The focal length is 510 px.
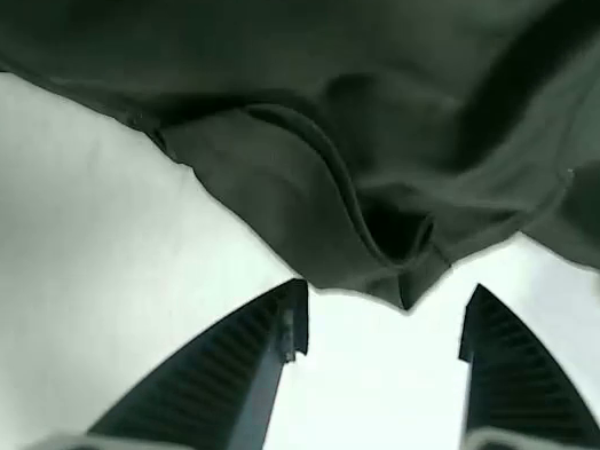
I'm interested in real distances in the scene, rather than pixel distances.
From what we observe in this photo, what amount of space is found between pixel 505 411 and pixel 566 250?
0.14m

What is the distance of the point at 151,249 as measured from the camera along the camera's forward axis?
0.22 m

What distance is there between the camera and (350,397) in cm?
23.6

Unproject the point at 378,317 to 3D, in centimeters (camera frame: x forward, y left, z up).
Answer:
(22.1, -3.4, -4.0)

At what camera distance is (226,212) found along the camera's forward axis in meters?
0.21

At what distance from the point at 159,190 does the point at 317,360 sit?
99mm

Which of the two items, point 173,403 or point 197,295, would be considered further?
point 197,295

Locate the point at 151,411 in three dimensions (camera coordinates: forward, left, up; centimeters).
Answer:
(8.7, 2.4, -3.1)

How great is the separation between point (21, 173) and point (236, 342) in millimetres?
144

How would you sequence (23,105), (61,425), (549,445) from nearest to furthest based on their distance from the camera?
(549,445) → (23,105) → (61,425)

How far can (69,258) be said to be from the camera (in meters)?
0.22

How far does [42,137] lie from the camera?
0.668ft

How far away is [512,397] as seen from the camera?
8.8 centimetres

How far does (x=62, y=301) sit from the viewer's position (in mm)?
226

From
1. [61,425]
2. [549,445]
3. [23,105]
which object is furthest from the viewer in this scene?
[61,425]

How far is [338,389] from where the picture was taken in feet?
0.77

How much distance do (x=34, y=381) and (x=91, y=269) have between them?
6.3 cm

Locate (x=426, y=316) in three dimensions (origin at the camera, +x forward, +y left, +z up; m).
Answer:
(0.220, -0.055, -0.040)

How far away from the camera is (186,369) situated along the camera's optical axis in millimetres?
99

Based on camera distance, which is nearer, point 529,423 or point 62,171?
point 529,423

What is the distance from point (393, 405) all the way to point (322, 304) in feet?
0.20

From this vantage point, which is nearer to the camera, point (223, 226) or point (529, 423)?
point (529, 423)

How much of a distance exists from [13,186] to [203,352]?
14.6 cm
